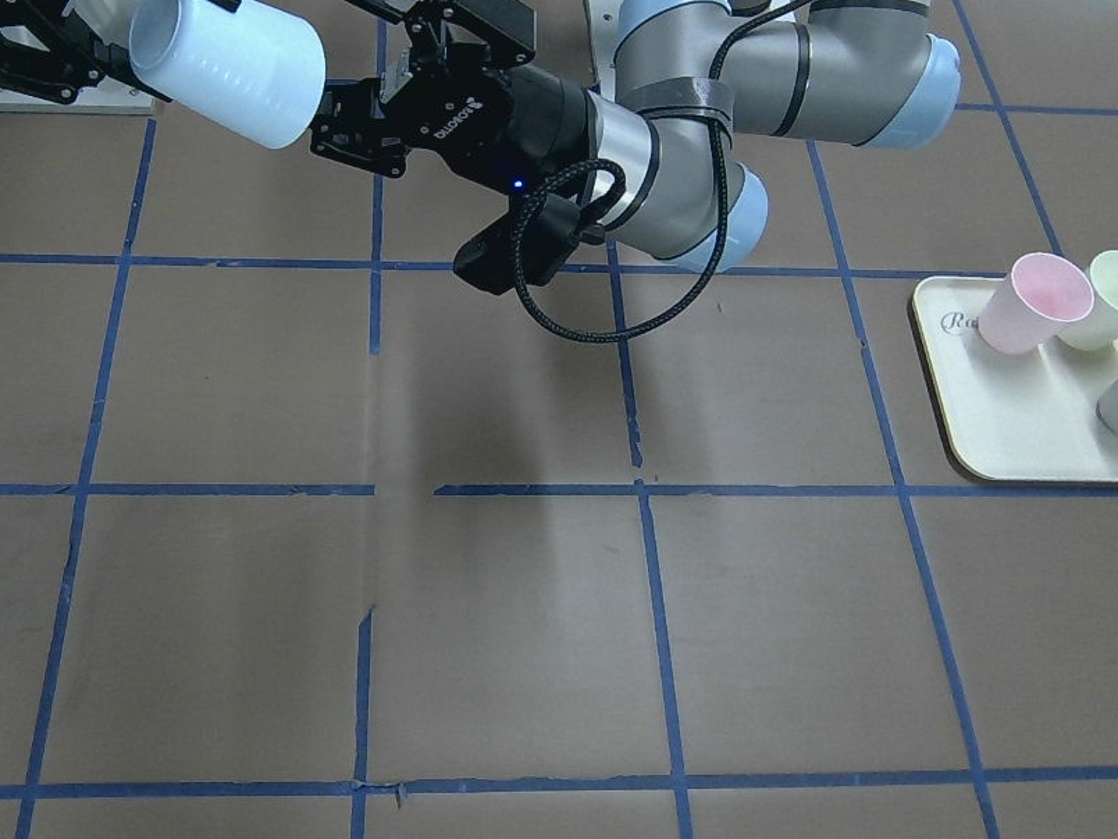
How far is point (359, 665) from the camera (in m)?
0.776
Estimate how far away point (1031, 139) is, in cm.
109.4
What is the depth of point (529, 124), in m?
0.534
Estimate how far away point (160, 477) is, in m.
0.848
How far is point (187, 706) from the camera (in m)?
0.755
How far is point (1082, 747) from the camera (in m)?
0.769
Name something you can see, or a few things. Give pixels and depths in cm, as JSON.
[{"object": "pink plastic cup", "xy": [1040, 295], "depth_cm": 93.5}, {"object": "cream plastic tray", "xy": [1031, 415], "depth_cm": 91.4}]
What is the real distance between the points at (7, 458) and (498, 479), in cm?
43.4
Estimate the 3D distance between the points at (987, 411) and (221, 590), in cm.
72.2
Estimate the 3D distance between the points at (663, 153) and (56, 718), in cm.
61.5
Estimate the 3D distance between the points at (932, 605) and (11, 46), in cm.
80.6
